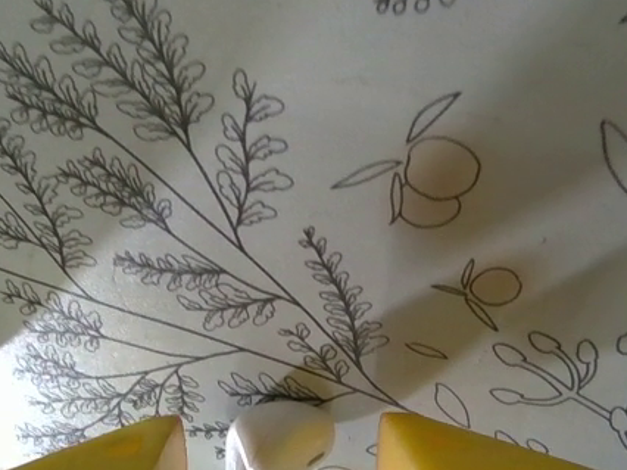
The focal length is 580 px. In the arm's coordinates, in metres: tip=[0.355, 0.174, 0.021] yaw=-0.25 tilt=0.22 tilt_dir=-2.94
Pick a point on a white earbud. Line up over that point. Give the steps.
White earbud: at (278, 439)
Where the gripper would land: (286, 422)
Gap right in the picture ≈ -0.001 m
Gap up in the picture ≈ -0.002 m
Picture right, in the arm's axes = (cos(yaw), sin(yaw)) = (cos(-0.25), sin(-0.25)) = (0.969, -0.247)
Picture up, in the arm's axes = (-sin(yaw), cos(yaw)) = (0.247, 0.969)
Move = gap right × picture right + gap up × picture up = -0.001 × (0.969, -0.247) + (-0.002) × (0.247, 0.969) = (-0.001, -0.002) m
Goal = tip + move = (0.355, 0.174) + (-0.001, -0.002) = (0.354, 0.172) m
Distance to move = √((-0.001)² + (-0.002)²) = 0.002 m
Lined up before the move (within 0.02 m)? 0.002 < 0.02, so yes
